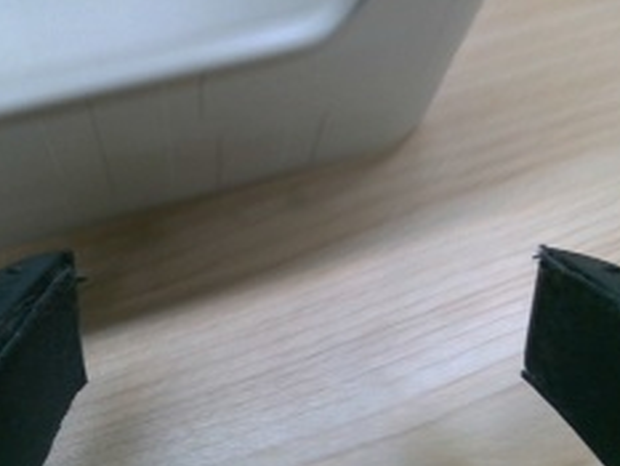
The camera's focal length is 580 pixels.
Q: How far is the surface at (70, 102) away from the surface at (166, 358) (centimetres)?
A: The distance is about 6.1cm.
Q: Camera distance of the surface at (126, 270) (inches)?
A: 5.5in or so.
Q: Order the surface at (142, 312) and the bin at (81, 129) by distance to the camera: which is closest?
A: Should be the bin at (81, 129).
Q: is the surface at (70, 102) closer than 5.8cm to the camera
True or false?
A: False
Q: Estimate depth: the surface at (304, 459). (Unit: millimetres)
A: I'd say 121mm.
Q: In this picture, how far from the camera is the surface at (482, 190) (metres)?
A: It's about 0.167m away.
